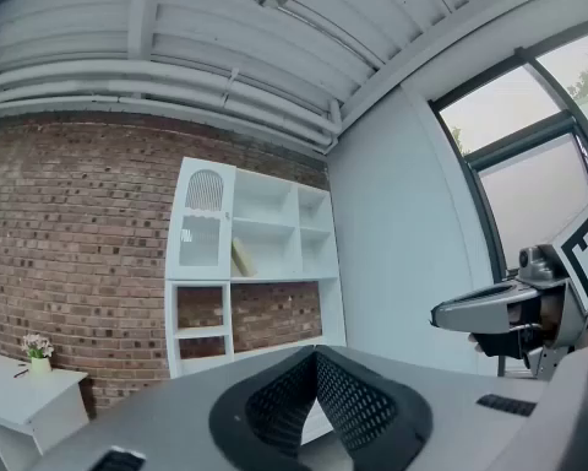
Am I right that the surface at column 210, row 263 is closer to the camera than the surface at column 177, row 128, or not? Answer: Yes
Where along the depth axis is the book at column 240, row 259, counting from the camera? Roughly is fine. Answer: 3 feet
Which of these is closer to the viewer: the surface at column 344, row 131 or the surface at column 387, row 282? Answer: The surface at column 387, row 282
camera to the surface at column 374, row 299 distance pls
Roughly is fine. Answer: 4 feet
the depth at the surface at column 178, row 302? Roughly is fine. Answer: 3 feet
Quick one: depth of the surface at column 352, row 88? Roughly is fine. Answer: 5 feet
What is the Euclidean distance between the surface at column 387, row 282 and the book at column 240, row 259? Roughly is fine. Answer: 3 feet
